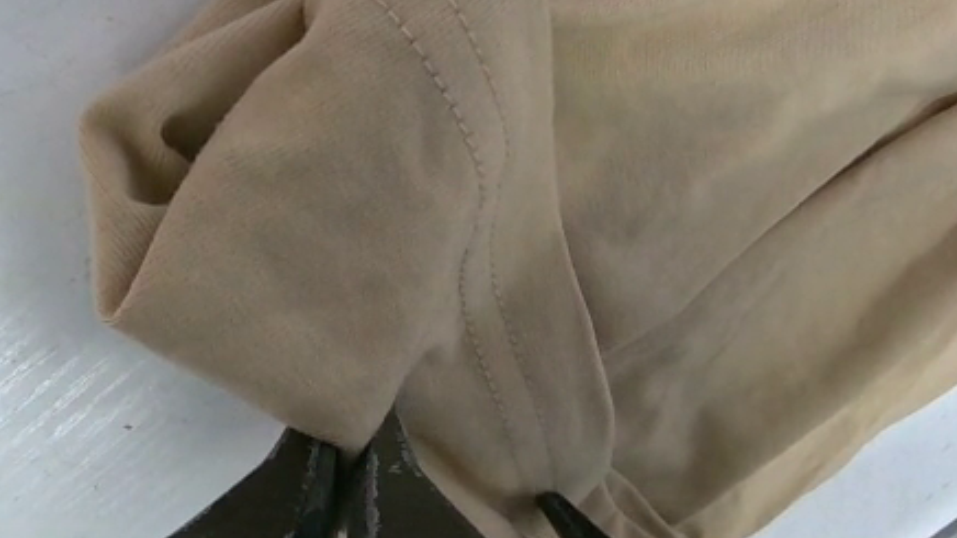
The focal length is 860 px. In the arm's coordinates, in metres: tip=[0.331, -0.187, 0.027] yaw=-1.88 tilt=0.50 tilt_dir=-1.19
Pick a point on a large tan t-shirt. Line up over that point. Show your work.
Large tan t-shirt: at (650, 141)
Going straight down, the gripper lands at: (326, 361)
Offset right in the image ≈ 0.063 m
Offset up in the image ≈ 0.037 m
Image right, in the arm's axes = (cos(yaw), sin(yaw)) = (cos(-1.88), sin(-1.88)) = (-0.304, -0.953)
Image up, in the arm's axes = (-sin(yaw), cos(yaw)) = (0.953, -0.304)
Move = offset right × image right + offset up × image up = 0.063 × (-0.304, -0.953) + 0.037 × (0.953, -0.304) = (0.016, -0.071) m
Target = tip + move = (0.331, -0.187) + (0.016, -0.071) = (0.347, -0.258) m
Length of the move = √(0.016² + (-0.071)²) = 0.073 m
Lined up already (within 0.02 m)? 0.073 ≥ 0.02, so no
